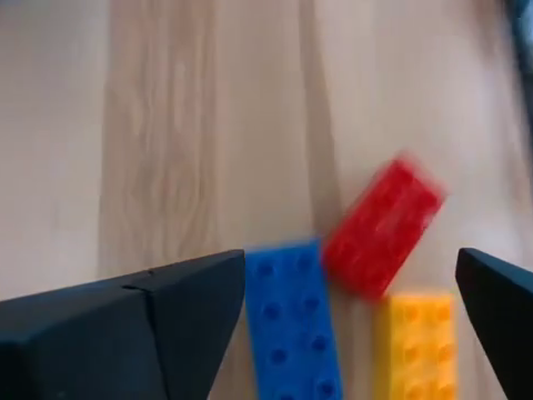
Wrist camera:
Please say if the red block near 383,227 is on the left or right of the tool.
Right

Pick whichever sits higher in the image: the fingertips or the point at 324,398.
The fingertips

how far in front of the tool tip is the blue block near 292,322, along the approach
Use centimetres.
Approx. 1.7 cm

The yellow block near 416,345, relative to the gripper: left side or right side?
Right

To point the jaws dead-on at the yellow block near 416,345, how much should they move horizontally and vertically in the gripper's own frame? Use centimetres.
3.0 cm right, 5.1 cm down

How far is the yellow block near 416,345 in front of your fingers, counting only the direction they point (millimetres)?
Approx. 24 mm

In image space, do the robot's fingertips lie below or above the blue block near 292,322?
Above

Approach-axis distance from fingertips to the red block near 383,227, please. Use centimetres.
Approx. 4.9 cm

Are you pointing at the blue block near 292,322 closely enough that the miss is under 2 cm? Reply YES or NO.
NO

